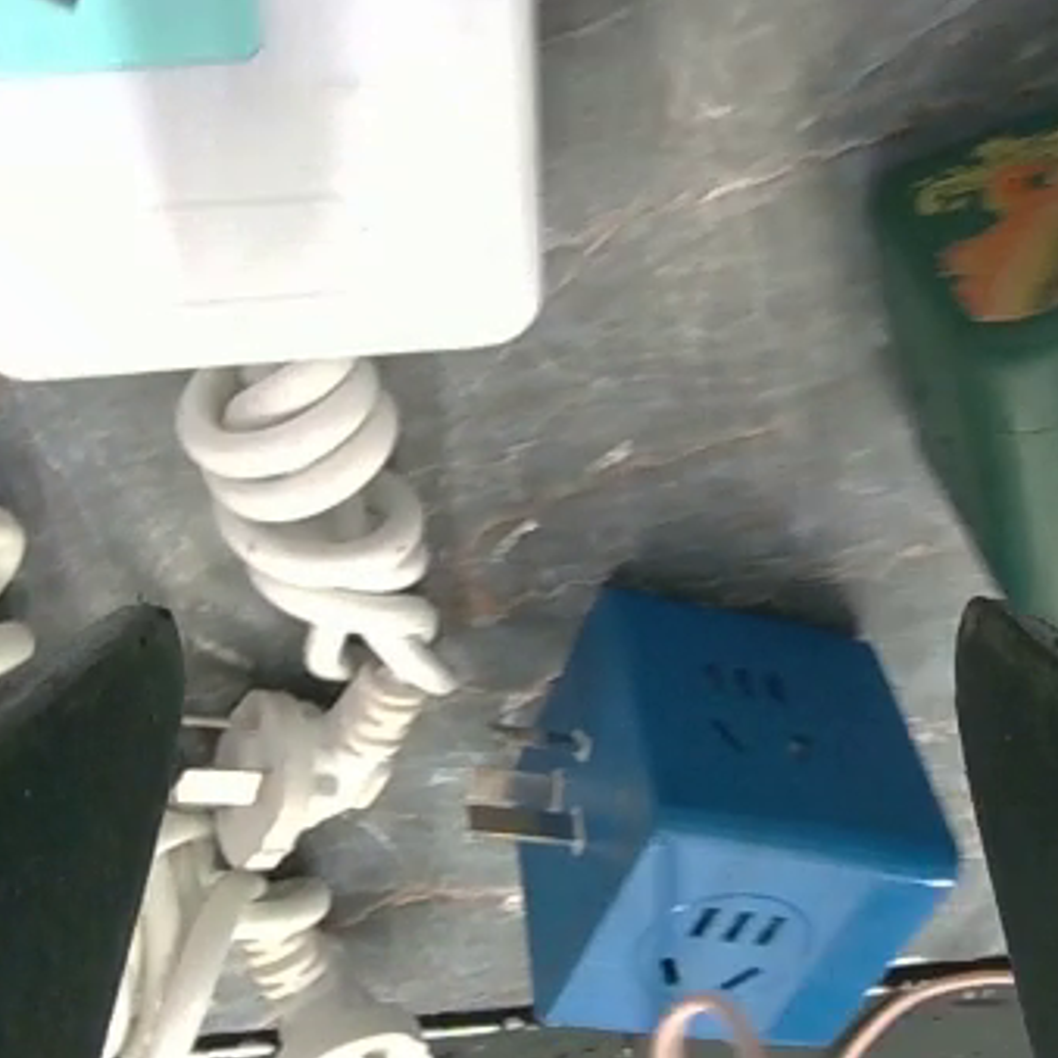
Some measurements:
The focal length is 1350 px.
Relative to the photo, should the white power strip located at (204,29) be pushed down or up so it arrives at the blue cube adapter located at (734,794)?
Down.
So the gripper opens to 20 cm. Is the blue cube adapter located at (734,794) narrow enough for it? Yes or no?
Yes.
in this photo, which way does the blue cube adapter located at (734,794) have to slide to end up at the white power strip located at (204,29): right or left?
Left.
